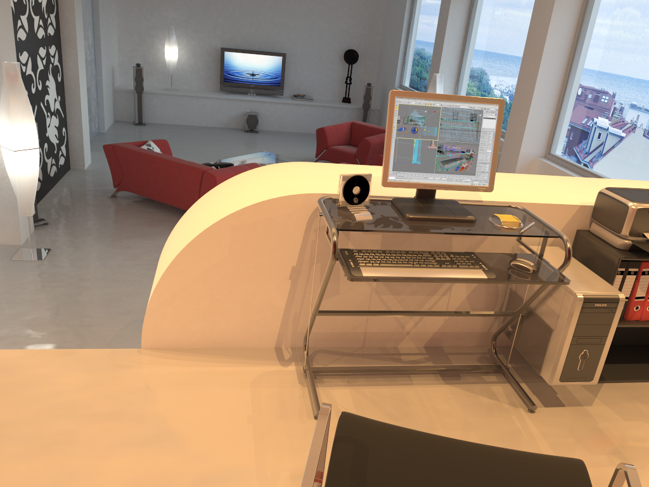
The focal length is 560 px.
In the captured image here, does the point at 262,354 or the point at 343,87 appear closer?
the point at 262,354

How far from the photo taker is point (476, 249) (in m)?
2.52

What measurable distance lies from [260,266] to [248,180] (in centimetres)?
44

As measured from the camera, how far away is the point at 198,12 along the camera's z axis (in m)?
11.5

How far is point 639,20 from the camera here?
15.9ft

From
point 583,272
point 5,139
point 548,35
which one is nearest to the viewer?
point 583,272

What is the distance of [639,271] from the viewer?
2369 mm

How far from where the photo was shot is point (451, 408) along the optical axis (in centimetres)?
227

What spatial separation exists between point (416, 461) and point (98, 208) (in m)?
6.23

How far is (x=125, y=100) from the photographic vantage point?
11346 millimetres

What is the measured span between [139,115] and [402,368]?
1012 cm

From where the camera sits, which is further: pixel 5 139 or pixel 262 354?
pixel 5 139

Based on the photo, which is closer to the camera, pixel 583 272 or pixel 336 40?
pixel 583 272

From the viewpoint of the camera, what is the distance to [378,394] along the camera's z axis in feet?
7.56

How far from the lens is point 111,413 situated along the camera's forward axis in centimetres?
204

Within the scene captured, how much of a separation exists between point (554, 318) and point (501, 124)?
79 centimetres

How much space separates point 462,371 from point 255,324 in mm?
948

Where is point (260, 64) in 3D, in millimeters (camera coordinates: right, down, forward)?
(-1356, -3760, 11844)

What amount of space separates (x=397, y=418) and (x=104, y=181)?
21.8ft

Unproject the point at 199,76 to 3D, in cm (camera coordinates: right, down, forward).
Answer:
(-265, -355, 1196)

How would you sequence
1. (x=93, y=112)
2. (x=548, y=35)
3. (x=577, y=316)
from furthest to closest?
(x=93, y=112) > (x=548, y=35) > (x=577, y=316)

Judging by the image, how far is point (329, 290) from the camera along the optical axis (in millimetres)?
2475

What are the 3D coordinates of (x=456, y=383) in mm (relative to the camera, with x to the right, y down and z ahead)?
(571, 604, 2428)
